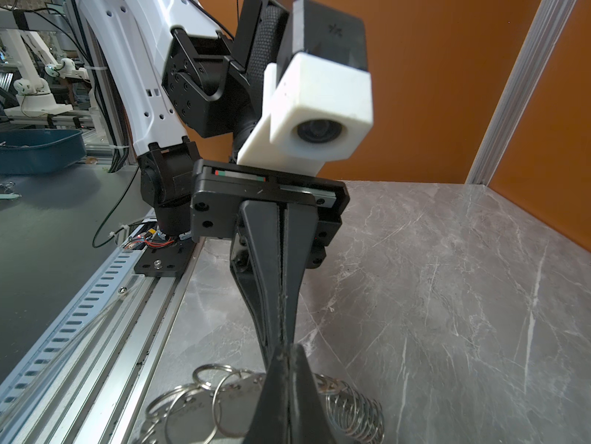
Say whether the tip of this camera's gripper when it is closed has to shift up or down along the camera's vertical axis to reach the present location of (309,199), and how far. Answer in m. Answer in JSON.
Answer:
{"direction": "up", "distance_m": 0.061}

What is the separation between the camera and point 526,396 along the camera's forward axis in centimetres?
26.4

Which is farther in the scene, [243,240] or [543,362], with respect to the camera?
[543,362]

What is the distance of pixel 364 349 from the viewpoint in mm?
292

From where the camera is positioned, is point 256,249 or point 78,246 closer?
point 256,249

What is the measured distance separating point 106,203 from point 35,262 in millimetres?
171

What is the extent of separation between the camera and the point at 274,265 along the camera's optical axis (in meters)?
0.130

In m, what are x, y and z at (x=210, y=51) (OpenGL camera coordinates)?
(-0.079, 0.146, -0.223)

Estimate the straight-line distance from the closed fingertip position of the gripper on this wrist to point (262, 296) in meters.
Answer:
0.035

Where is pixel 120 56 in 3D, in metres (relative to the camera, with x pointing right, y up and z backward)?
(-0.212, 0.188, -0.290)

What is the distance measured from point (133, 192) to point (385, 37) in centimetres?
65.4

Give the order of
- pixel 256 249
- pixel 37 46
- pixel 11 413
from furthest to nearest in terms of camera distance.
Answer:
pixel 37 46
pixel 11 413
pixel 256 249

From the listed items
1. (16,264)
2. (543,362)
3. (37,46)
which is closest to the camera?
(543,362)

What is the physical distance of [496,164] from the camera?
71.0 centimetres

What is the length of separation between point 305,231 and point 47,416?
0.283 meters

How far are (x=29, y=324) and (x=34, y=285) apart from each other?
0.068 meters

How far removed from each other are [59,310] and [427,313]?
466 mm

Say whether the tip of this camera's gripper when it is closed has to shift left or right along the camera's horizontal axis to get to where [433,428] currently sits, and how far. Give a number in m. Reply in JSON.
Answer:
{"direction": "right", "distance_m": 0.129}

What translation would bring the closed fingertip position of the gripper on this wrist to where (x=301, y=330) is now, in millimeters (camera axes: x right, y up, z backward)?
(11, -75, -208)

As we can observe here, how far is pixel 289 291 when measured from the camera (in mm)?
128

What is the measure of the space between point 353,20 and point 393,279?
35.2cm

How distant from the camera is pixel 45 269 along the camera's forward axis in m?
0.350

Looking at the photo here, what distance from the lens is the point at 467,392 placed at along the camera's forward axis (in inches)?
10.36

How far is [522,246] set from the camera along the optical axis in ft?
1.570

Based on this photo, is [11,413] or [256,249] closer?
[256,249]

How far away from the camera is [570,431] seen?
0.244 m

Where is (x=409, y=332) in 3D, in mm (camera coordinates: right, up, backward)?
(139, -126, -314)
